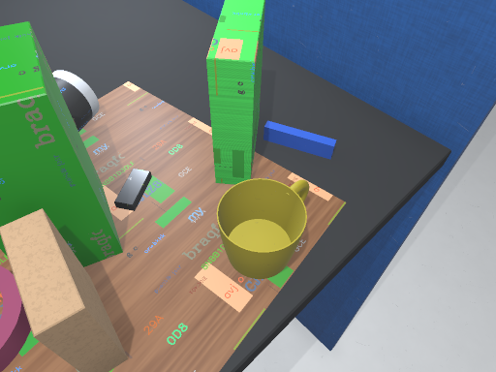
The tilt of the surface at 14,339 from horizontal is 89°.
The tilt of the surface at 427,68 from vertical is 0°.
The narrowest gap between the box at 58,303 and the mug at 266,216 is 11 centimetres.
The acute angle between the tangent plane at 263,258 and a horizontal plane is 86°.
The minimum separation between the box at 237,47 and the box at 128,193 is 7 centimetres.
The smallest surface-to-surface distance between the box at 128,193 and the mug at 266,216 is 11 centimetres.
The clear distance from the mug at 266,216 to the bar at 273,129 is 9 centimetres.
